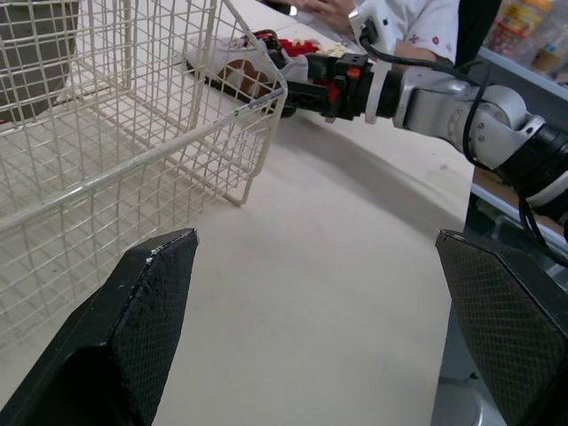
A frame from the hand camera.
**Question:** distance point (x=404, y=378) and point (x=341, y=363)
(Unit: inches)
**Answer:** 1.8 inches

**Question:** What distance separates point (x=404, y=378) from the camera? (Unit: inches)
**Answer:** 9.1 inches

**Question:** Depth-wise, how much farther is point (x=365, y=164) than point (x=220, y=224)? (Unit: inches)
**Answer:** 5.0 inches

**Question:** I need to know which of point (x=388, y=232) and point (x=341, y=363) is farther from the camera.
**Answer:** point (x=388, y=232)

